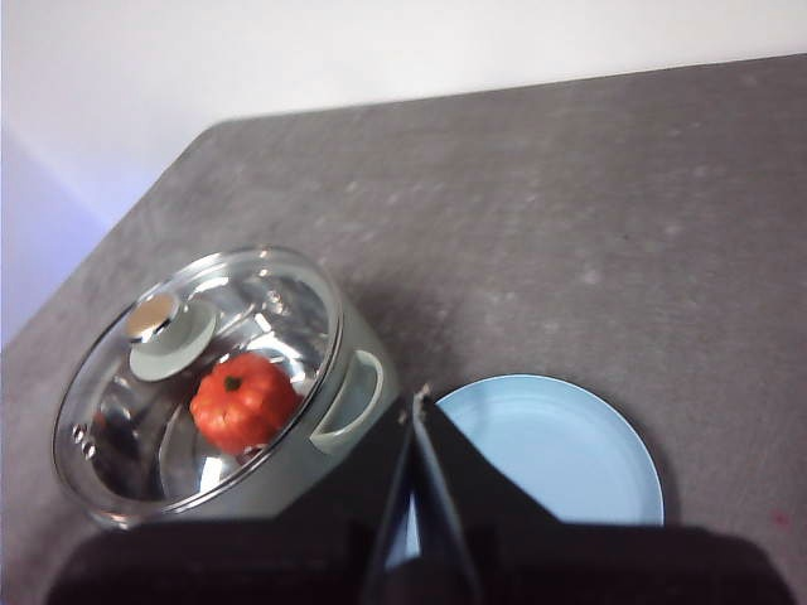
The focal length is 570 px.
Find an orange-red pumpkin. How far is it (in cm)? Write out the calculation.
Position in the image: (242, 398)
Edge pixels: (207, 439), (278, 368)
Apparent size = sqrt((278 - 207)^2 + (439 - 368)^2) = 100 px
Physical size: about 7.4 cm
Distance from the camera = focal length * physical size / apparent size = 570 * 7.4 / 100 = 42.2 cm
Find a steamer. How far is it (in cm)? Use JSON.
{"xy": [341, 378], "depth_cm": 38.8}
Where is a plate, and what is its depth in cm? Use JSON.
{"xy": [556, 446], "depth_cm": 43.2}
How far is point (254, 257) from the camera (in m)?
0.48
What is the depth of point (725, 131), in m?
0.58
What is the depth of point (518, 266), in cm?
56.4
